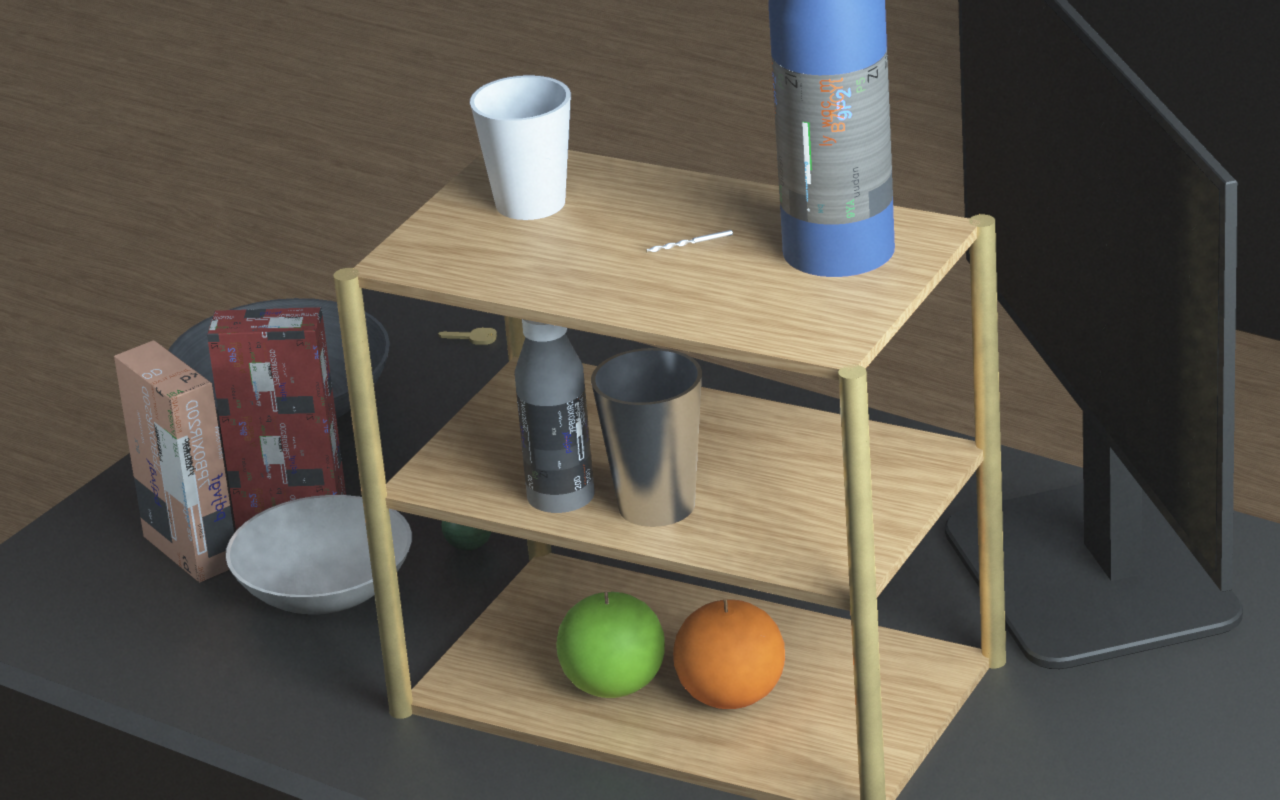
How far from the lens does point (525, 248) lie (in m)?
2.58

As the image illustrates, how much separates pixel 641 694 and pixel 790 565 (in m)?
0.24

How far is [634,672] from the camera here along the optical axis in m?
2.70

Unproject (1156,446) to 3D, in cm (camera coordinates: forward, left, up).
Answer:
(262.9, -36.1, -3.2)

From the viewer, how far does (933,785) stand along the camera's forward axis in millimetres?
2636

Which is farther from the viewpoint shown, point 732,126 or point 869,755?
point 732,126

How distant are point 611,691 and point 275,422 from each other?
0.38 meters

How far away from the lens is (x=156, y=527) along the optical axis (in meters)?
2.96

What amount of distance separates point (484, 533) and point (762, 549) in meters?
0.41

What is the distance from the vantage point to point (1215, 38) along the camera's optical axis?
4.71 meters

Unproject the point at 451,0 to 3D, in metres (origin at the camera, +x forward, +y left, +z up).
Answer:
(5.964, 0.299, 0.633)

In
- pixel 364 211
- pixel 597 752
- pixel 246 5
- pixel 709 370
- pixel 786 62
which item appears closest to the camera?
pixel 786 62

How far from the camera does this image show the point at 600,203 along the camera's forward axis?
2633 mm

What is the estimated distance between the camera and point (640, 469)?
8.437 ft

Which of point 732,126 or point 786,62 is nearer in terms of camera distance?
point 786,62

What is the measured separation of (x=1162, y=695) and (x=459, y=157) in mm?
2911

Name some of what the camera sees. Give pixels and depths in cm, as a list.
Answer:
- bowl (311, 554): 293.6 cm
- monitor (1112, 332): 267.2 cm

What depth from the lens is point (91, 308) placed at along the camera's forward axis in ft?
16.98
